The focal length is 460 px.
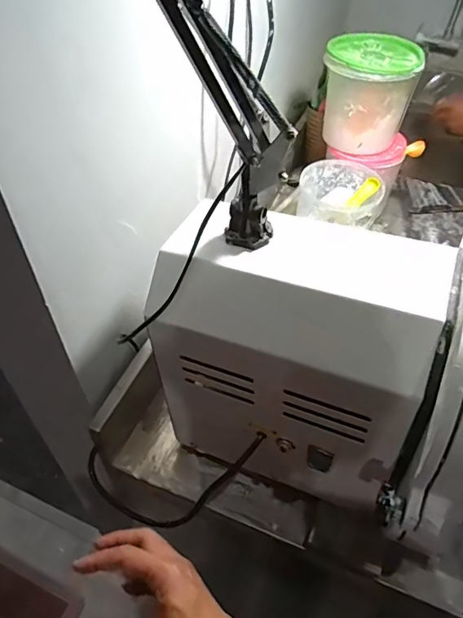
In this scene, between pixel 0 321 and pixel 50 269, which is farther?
pixel 0 321

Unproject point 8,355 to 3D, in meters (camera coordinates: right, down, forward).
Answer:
(-0.329, 0.069, 0.679)

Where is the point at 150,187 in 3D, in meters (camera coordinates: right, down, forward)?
(-0.098, -0.147, 0.557)

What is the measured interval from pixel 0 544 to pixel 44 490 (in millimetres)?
183

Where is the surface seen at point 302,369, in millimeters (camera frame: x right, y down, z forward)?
(70, 60, 452)

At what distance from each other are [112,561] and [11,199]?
349 millimetres

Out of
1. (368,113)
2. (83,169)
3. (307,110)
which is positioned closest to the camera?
(83,169)

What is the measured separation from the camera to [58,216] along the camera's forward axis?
0.501m

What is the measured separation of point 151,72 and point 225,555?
1092 mm

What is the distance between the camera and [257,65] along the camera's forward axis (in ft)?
2.315

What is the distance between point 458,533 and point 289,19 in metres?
1.059

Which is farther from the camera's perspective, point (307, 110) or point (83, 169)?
point (307, 110)

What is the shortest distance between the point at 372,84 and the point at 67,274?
63.5 cm

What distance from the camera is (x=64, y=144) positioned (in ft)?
1.540

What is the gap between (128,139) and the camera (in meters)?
0.515

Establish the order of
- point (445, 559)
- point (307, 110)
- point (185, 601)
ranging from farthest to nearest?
point (307, 110), point (445, 559), point (185, 601)

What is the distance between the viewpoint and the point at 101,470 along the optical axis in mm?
626

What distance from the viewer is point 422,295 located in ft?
1.342

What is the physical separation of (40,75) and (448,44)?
124.6cm

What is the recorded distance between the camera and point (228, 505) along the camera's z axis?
2.027 feet

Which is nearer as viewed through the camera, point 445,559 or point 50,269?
point 50,269

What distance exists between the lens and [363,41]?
85.5 centimetres

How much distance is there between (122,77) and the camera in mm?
477
